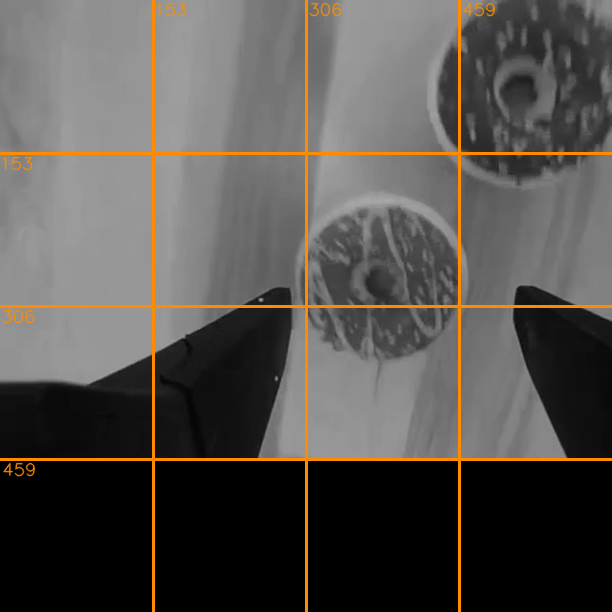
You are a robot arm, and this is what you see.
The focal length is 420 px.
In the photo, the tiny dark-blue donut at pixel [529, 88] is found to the right of the gripper.
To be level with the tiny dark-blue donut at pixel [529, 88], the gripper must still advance 0.5 inches.
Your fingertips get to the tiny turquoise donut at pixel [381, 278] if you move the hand 0.3 inches to the left, 0.4 inches up and 0.2 inches back.
